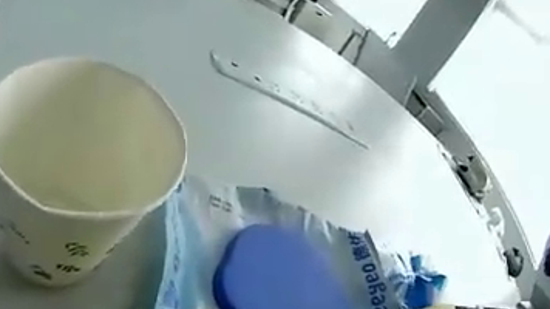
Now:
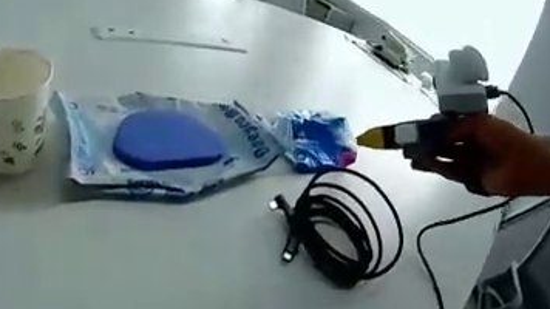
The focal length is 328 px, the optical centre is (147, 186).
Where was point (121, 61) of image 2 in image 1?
[242, 117]
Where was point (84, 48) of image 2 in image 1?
[199, 80]
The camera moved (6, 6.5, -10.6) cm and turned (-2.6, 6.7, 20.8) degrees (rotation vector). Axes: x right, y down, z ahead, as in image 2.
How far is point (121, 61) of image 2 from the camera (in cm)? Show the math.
In image 1: (242, 117)
Lens distortion: too large to triangulate
Depth ≈ 41.9 cm
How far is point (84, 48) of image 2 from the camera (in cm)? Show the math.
In image 1: (199, 80)
Lens distortion: too large to triangulate
Depth ≈ 42.6 cm
